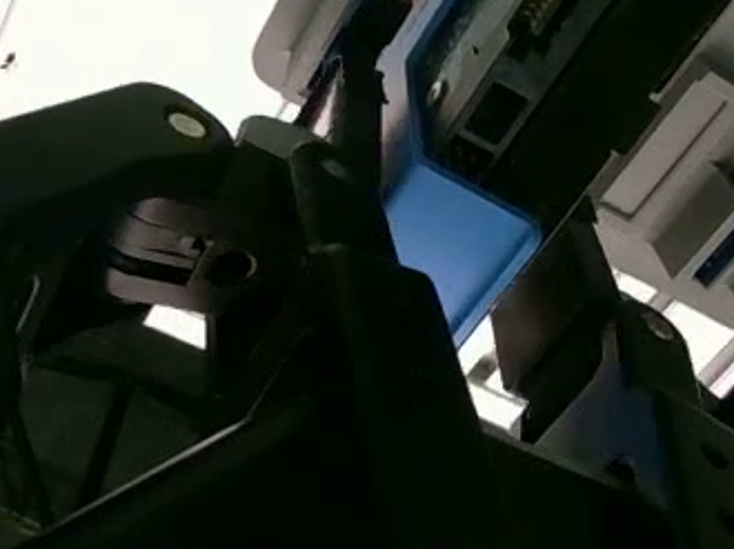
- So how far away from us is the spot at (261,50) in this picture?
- It's roughly 0.266m from the lens.
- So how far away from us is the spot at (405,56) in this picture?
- It's roughly 0.140m from the lens.
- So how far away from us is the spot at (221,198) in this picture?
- It's roughly 0.107m from the lens.
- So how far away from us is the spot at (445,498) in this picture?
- It's roughly 0.071m from the lens.
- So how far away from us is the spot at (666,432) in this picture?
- It's roughly 0.095m from the lens.
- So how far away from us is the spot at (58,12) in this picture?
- It's roughly 0.266m from the lens.
